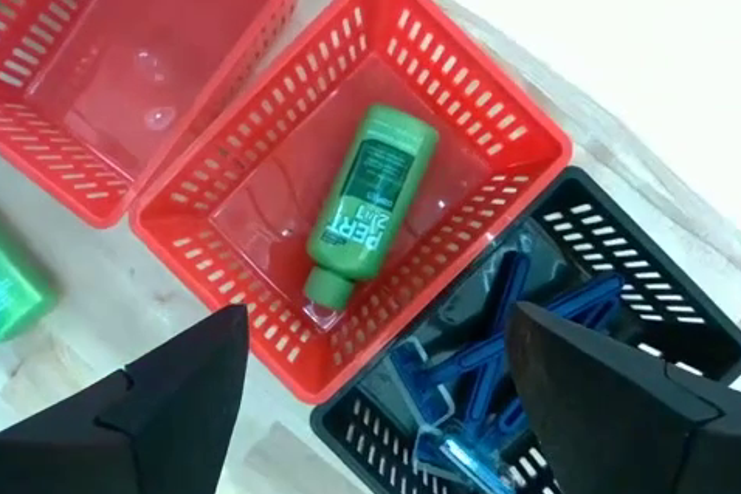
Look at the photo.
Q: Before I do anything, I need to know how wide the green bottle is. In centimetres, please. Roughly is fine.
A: about 4 cm
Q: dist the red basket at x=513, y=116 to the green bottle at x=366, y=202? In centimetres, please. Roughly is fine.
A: about 7 cm
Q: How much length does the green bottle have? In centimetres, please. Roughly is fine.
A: about 10 cm
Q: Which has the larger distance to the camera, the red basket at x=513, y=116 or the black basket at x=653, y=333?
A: the black basket
